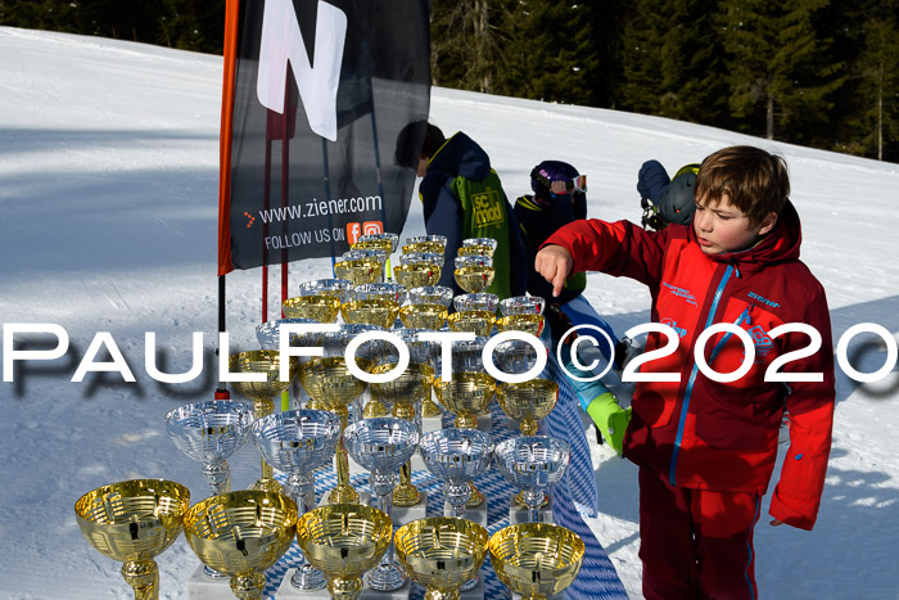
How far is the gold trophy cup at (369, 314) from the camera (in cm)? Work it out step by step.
Edge pixels: (340, 307), (397, 316)
True size ~ 15.5 cm
Apparent size = sqrt((397 - 340)**2 + (316 - 307)**2) = 58 px
Focal length ~ 830 px
Depth = focal length * true size / apparent size = 830 * 15.5 / 58 = 221.8 cm
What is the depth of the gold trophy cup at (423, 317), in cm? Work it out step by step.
Edge pixels: (399, 315), (448, 315)
True size ~ 13.2 cm
Apparent size = 448 - 399 = 49 px
Depth = focal length * true size / apparent size = 830 * 13.2 / 49 = 223.6 cm
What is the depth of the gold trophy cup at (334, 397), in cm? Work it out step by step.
Edge pixels: (320, 357), (357, 502)
True size ~ 30.5 cm
Apparent size = sqrt((357 - 320)**2 + (502 - 357)**2) = 150 px
Depth = focal length * true size / apparent size = 830 * 30.5 / 150 = 168.8 cm
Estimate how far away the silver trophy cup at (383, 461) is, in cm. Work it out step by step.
Edge pixels: (381, 417), (381, 591)
True size ~ 31.1 cm
Apparent size = 591 - 417 = 174 px
Depth = focal length * true size / apparent size = 830 * 31.1 / 174 = 148.4 cm
